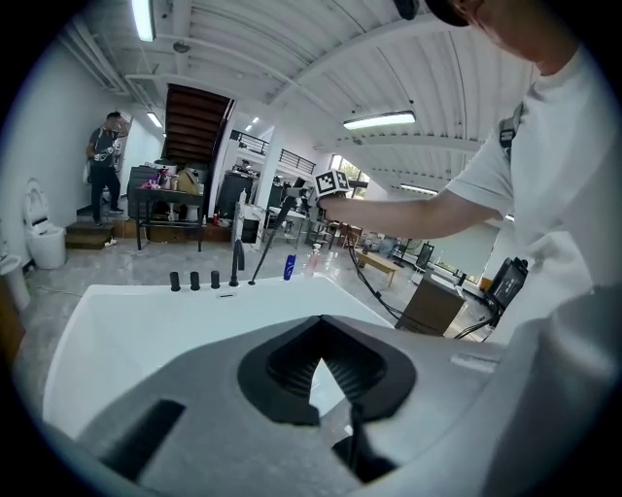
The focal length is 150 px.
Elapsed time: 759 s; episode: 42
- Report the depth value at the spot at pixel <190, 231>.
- 214 cm
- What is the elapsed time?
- 759 s
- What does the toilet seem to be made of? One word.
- Ceramic
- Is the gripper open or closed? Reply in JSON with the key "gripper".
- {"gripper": "closed"}
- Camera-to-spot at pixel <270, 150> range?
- 248 cm
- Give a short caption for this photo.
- Gripper above a white tub in a workshop
